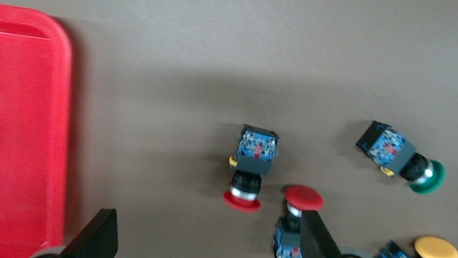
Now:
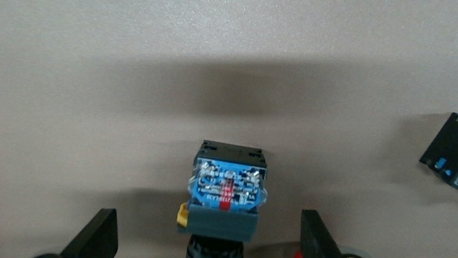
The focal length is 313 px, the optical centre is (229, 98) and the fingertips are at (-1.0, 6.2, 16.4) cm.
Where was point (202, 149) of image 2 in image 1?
[245, 128]
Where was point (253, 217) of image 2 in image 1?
[269, 163]
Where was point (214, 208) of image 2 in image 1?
[251, 157]
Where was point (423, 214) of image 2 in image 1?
[355, 173]
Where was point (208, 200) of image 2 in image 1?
[249, 152]
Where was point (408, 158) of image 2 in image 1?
[350, 142]
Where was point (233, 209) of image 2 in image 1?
[260, 158]
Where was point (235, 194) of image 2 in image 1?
[262, 151]
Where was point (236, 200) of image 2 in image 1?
[262, 153]
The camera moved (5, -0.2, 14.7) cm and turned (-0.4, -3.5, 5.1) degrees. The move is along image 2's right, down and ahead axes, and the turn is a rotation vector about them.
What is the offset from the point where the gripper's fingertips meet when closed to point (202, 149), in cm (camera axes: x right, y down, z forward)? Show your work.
Match in image 1: (245, 128)
Lens distortion: small
Without the rotation = (245, 128) rotated by (0.4, 3.5, -5.1) degrees = (267, 124)
Disparity in x = 267 - 202 = 65 px
Pixels from centre = 267 - 229 = 38 px
Depth = (focal length · move right - pixels from centre · move ahead) / disparity = (313 · 5 - 38 · 14.7) / 65 = (1565 - 558.6) / 65 = 1006.4 / 65 = 15.5 cm
Right of the camera = (x - centre x) · depth / focal length = (202 - 229) · 15.5 / 313 = -1.3 cm
Down from the camera = (y - centre y) · depth / focal length = (149 - 98) · 15.5 / 313 = 2.5 cm
Offset = (right, down, depth) - fingertips = (-1.3, 2.5, 15.5) - (-1.0, 6.2, 16.4) = (-0.3, -3.7, -0.9) cm
Between the fingers? no
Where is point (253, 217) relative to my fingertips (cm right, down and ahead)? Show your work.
Match in image 1: (269, 163)
Lens distortion: small
Without the rotation = (269, 163) rotated by (0.4, 3.5, -5.1) degrees = (294, 157)
Disparity in y = 157 - 217 = -60 px
Pixels from centre = 157 - 98 = 59 px
Depth = (focal length · move down - pixels from centre · move ahead) / disparity = (313 · (-0.2) - 59 · 14.7) / (-60) = (-62.6 - 867.3) / (-60) = -929.9 / (-60) = 15.5 cm
Right of the camera = (x - centre x) · depth / focal length = (253 - 229) · 15.5 / 313 = 1.2 cm
Down from the camera = (y - centre y) · depth / focal length = (217 - 98) · 15.5 / 313 = 5.9 cm
Offset = (right, down, depth) - fingertips = (1.2, 5.9, 15.5) - (-1.0, 6.2, 16.4) = (2.2, -0.3, -0.9) cm
Between the fingers? maybe
